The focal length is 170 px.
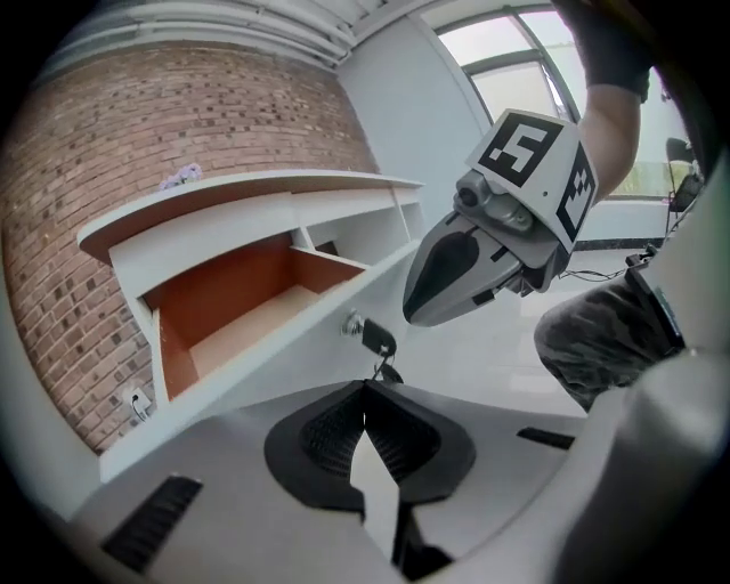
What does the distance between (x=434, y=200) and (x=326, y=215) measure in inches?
59.74

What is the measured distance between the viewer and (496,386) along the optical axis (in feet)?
1.541

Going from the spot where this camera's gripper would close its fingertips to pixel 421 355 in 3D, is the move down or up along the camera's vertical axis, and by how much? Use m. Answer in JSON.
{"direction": "down", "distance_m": 0.230}

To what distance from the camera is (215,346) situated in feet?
0.819

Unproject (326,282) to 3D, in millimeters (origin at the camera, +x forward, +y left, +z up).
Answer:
(341, 75, 23)

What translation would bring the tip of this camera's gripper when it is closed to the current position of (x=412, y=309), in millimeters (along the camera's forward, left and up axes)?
(44, -36, 39)

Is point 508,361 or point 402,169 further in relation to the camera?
point 402,169

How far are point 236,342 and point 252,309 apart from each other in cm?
9.1

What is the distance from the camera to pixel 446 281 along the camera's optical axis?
5.38 inches

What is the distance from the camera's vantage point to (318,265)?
1.081 ft

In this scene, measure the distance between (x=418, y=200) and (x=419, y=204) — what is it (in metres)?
0.027

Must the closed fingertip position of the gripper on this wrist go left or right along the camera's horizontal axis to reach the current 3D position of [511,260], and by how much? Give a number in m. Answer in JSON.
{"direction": "right", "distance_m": 0.094}

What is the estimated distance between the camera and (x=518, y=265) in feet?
0.309

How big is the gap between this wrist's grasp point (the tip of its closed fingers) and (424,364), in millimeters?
681

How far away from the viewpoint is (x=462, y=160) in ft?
3.904

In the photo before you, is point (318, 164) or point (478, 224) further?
point (318, 164)

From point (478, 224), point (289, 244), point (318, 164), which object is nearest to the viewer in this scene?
point (478, 224)

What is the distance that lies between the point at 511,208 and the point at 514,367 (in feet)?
2.254

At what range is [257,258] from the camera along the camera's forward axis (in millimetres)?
317

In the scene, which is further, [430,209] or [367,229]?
[430,209]

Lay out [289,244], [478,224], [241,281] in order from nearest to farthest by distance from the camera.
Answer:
1. [478,224]
2. [241,281]
3. [289,244]

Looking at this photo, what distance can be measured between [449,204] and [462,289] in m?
1.734

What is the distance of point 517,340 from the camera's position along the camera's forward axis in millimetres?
582

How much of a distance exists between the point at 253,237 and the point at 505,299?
1176 millimetres

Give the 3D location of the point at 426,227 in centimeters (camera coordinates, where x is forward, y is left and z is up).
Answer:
(96.0, -36.7, 39.3)

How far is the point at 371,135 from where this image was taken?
1.443 metres

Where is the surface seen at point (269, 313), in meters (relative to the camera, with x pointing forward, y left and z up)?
(0.334, 0.197, -0.041)
